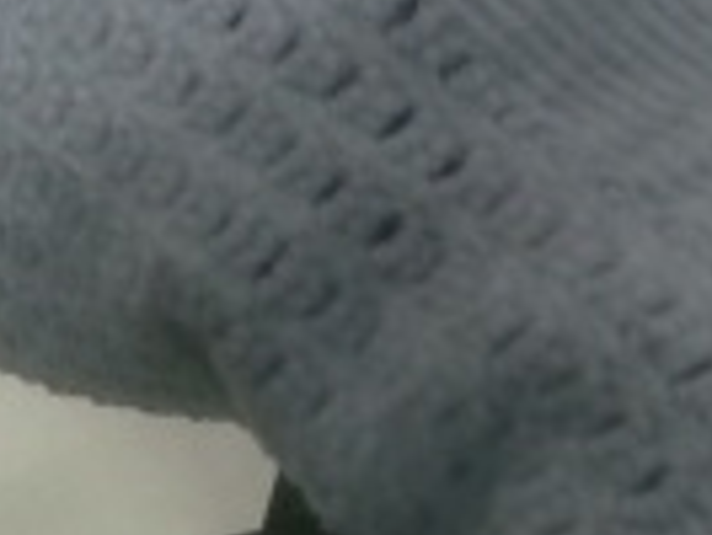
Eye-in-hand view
[INFO] sensor-to-surface at (709, 361) distance: 6.5 centimetres
[INFO] the surface at (206, 521) distance from the surface at (709, 361): 26.1 centimetres
[INFO] nearer to lens (the surface at (206, 521) / the surface at (254, 82)): the surface at (254, 82)
[INFO] the surface at (709, 61) ↔ the surface at (666, 436) distance: 2.3 centimetres
[INFO] viewer distance to the surface at (666, 436): 6.6 centimetres
[INFO] camera-to-surface at (709, 61) distance: 7.1 centimetres
